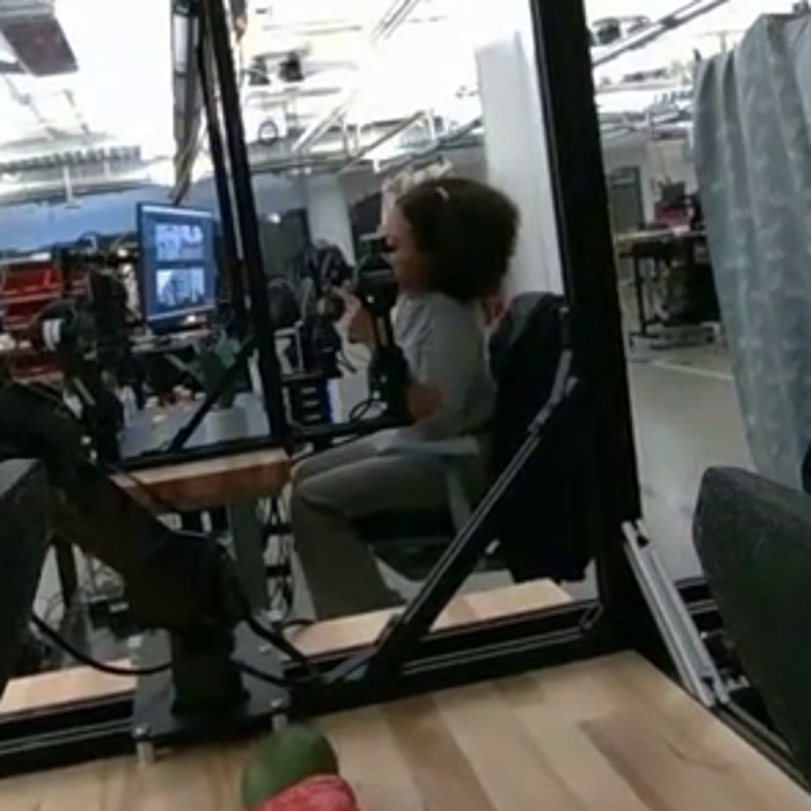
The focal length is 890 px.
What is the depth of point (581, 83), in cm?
70.3
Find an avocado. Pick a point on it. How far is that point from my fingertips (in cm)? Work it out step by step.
Where the fingertips would meet: pixel (393, 509), depth ≈ 11.0 cm
Avocado: pixel (295, 754), depth ≈ 56.3 cm
Forward = object depth − fingertip depth = 56.3 − 11.0 = 45.3 cm
Right of the fingertips ≈ -2.0 cm
Down from the fingertips ≈ 23.6 cm
Total distance = √(forward² + right² + down²) = √(45.3² + (-2.0)² + 23.6²) = 51.1 cm
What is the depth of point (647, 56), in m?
4.870
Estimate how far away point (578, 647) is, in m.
0.744
